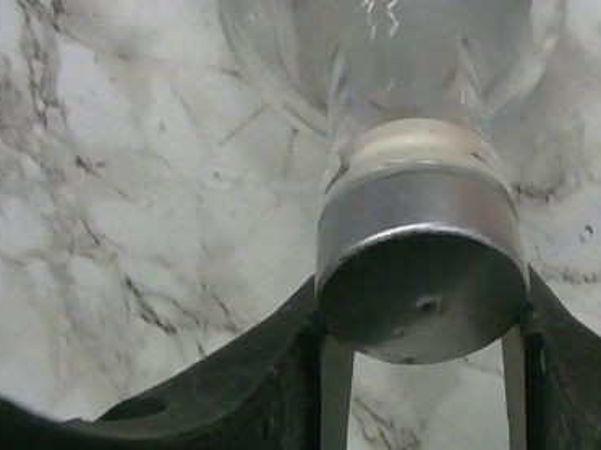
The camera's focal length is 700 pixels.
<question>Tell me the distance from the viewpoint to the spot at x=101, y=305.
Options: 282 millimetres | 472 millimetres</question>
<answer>282 millimetres</answer>
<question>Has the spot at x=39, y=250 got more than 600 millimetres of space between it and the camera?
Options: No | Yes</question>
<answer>No</answer>
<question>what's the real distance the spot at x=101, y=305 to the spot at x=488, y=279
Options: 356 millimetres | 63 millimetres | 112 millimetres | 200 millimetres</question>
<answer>200 millimetres</answer>
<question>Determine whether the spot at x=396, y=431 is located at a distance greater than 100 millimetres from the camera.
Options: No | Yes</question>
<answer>Yes</answer>
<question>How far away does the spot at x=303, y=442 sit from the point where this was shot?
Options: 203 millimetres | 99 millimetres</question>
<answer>99 millimetres</answer>
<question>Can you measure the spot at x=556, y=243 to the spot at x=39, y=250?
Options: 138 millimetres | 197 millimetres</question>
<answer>197 millimetres</answer>
